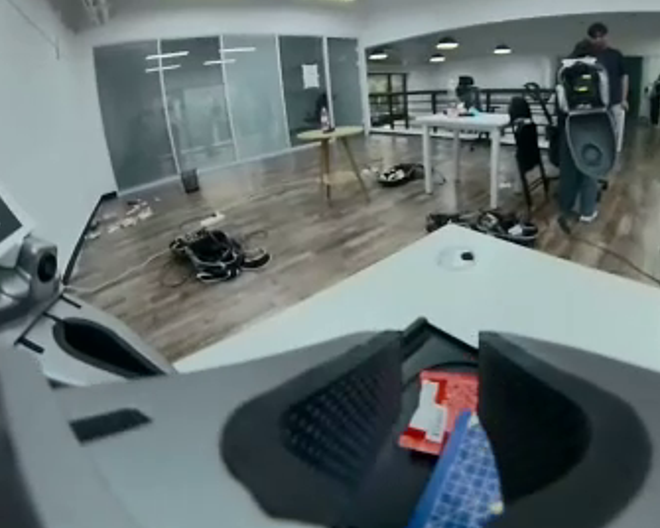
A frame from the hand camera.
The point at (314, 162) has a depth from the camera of 432.2 cm.
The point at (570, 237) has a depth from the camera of 157.5 cm.
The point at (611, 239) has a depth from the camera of 140.1 cm.
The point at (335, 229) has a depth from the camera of 237.9 cm.
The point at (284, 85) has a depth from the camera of 474.4 cm.
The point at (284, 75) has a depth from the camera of 467.3 cm.
